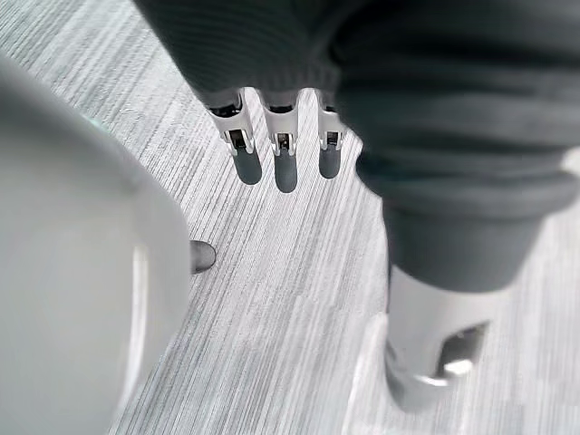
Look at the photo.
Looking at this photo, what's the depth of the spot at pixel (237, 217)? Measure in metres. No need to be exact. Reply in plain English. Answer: The depth of the spot at pixel (237, 217) is 0.60 m.
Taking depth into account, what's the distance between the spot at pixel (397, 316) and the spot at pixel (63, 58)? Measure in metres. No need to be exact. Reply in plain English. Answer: From the spot at pixel (397, 316) to the spot at pixel (63, 58) it is 0.69 m.
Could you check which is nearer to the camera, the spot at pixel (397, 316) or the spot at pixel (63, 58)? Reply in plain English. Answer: Of the spot at pixel (397, 316) and the spot at pixel (63, 58), the one in front from the camera's view is the spot at pixel (397, 316).
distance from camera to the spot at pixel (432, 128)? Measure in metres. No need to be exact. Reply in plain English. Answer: Looking through the camera, the spot at pixel (432, 128) is about 0.06 m away.
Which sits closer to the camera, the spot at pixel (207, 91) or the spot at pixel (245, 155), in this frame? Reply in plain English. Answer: From the camera's viewpoint, the closer of the spot at pixel (207, 91) and the spot at pixel (245, 155) is the spot at pixel (207, 91).
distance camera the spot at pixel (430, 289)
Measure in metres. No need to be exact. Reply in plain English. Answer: The spot at pixel (430, 289) is at a depth of 0.10 m.
